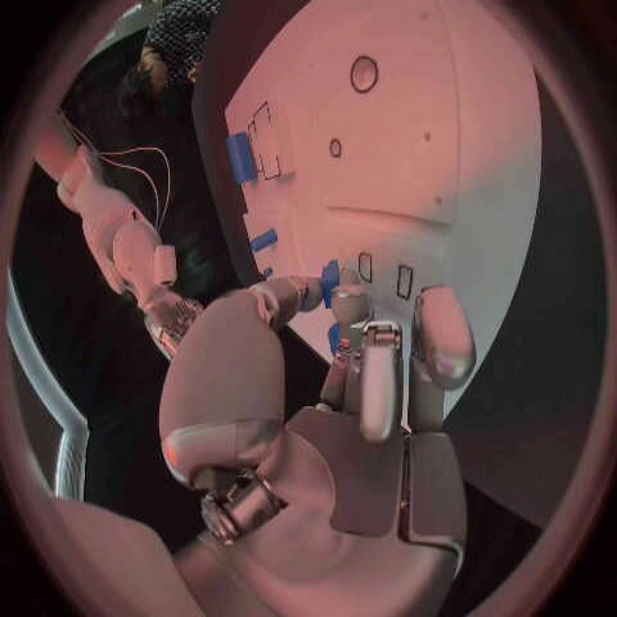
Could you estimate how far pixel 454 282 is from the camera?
0.318 feet

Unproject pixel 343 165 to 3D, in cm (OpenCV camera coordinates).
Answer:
(2.5, -9.2, 12.0)

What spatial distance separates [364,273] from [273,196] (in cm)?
16.2

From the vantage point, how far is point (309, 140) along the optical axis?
0.442 feet

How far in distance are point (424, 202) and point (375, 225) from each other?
0.147ft

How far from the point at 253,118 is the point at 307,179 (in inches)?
3.89

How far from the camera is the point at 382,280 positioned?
143 millimetres

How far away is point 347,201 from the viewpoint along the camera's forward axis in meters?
0.134

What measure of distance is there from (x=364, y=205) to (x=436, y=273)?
6.8 centimetres

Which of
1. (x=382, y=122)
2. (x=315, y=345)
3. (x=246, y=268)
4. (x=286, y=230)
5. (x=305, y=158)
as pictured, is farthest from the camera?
(x=246, y=268)

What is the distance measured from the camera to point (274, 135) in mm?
144

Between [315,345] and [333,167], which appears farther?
[315,345]

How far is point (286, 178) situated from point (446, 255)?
0.183 m

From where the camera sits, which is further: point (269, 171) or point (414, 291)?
point (269, 171)

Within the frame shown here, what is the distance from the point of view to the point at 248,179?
0.733 ft

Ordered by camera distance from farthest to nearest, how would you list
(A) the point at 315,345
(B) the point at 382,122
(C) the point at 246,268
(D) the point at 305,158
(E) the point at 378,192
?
(C) the point at 246,268, (A) the point at 315,345, (D) the point at 305,158, (E) the point at 378,192, (B) the point at 382,122

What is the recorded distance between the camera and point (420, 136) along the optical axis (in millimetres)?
71

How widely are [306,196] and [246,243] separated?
0.940ft

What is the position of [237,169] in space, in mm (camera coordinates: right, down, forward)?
(-111, -165, 211)

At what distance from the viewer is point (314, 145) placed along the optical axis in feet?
0.436

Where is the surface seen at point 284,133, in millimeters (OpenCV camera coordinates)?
(-29, -147, 145)

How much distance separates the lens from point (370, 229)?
13.3cm

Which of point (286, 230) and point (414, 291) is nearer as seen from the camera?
point (414, 291)
